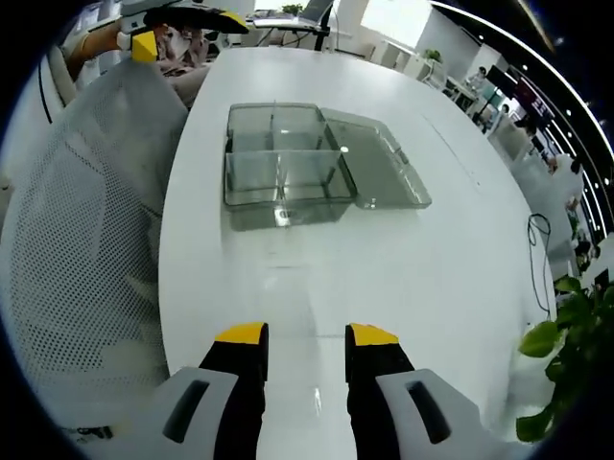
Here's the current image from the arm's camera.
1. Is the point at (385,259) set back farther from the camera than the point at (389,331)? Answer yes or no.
Yes.
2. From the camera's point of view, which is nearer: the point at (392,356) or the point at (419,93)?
The point at (392,356).
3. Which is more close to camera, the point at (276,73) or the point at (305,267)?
The point at (305,267).
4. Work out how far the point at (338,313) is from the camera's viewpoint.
6.8 inches.
